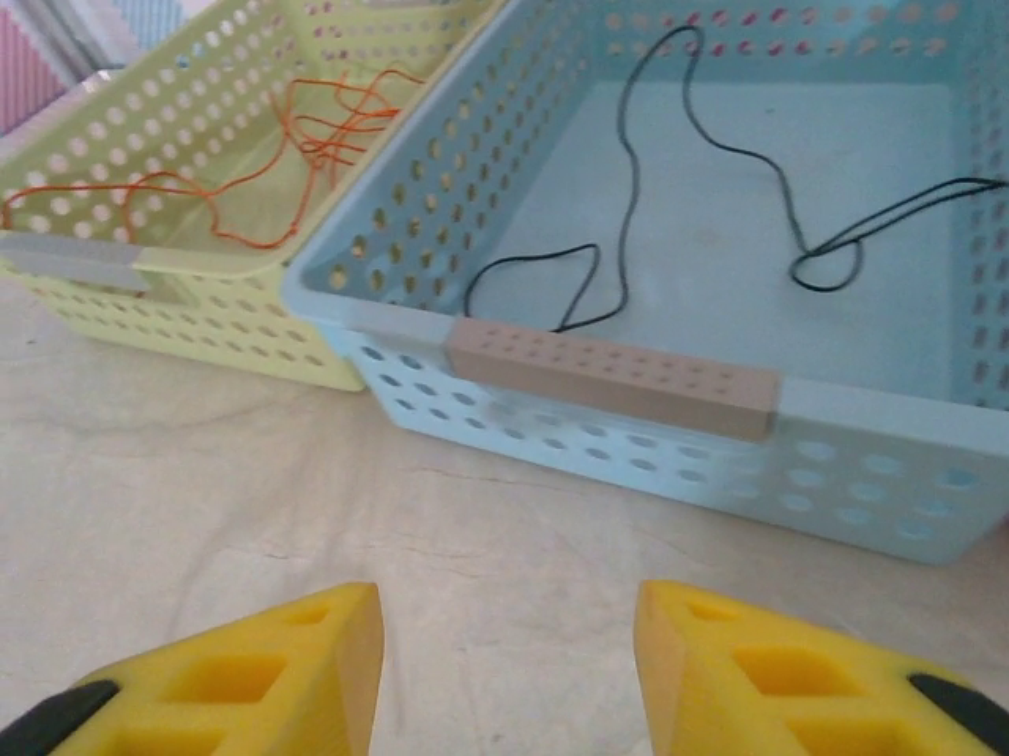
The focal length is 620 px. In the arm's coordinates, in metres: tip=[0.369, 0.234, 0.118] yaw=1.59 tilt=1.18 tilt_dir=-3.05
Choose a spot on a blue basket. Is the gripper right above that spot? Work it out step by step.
Blue basket: at (883, 473)
Where the gripper would land: (578, 749)
Error right in the image ≈ 0.082 m
Error up in the image ≈ 0.044 m
Image right, in the arm's axes = (cos(yaw), sin(yaw)) = (cos(1.59), sin(1.59)) = (-0.019, 1.000)
Image up, in the arm's axes = (-sin(yaw), cos(yaw)) = (-1.000, -0.019)
Move = error right × image right + error up × image up = 0.082 × (-0.019, 1.000) + 0.044 × (-1.000, -0.019) = (-0.046, 0.081) m
Target = tip + move = (0.369, 0.234) + (-0.046, 0.081) = (0.323, 0.315) m
Distance to move = √((-0.046)² + 0.081²) = 0.093 m
Lined up (within 0.02 m)? 0.093 ≥ 0.02, so no
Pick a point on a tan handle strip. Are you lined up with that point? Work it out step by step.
Tan handle strip: at (615, 378)
Where the gripper would land: (578, 749)
Error right in the image ≈ 0.023 m
Error up in the image ≈ 0.059 m
Image right, in the arm's axes = (cos(yaw), sin(yaw)) = (cos(1.59), sin(1.59)) = (-0.019, 1.000)
Image up, in the arm's axes = (-sin(yaw), cos(yaw)) = (-1.000, -0.019)
Move = error right × image right + error up × image up = 0.023 × (-0.019, 1.000) + 0.059 × (-1.000, -0.019) = (-0.059, 0.022) m
Target = tip + move = (0.369, 0.234) + (-0.059, 0.022) = (0.310, 0.256) m
Distance to move = √((-0.059)² + 0.022²) = 0.063 m
Lined up (within 0.02 m)? 0.063 ≥ 0.02, so no
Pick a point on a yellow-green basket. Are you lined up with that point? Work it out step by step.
Yellow-green basket: at (205, 323)
Where the gripper would land: (578, 749)
Error right in the image ≈ -0.138 m
Error up in the image ≈ 0.155 m
Image right, in the arm's axes = (cos(yaw), sin(yaw)) = (cos(1.59), sin(1.59)) = (-0.019, 1.000)
Image up, in the arm's axes = (-sin(yaw), cos(yaw)) = (-1.000, -0.019)
Move = error right × image right + error up × image up = -0.138 × (-0.019, 1.000) + 0.155 × (-1.000, -0.019) = (-0.152, -0.141) m
Target = tip + move = (0.369, 0.234) + (-0.152, -0.141) = (0.217, 0.093) m
Distance to move = √((-0.152)² + (-0.141)²) = 0.207 m
Lined up (within 0.02 m)? 0.207 ≥ 0.02, so no
